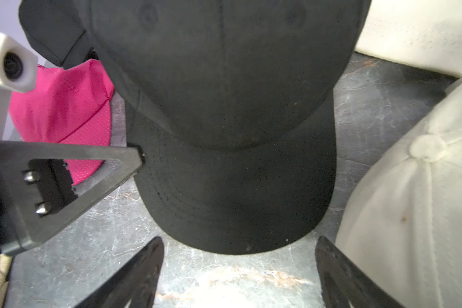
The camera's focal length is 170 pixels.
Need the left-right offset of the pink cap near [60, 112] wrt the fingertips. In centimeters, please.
I'd say 26 centimeters to the left.
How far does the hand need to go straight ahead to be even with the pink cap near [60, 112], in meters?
0.18 meters forward.
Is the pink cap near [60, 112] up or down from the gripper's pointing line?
Move up.
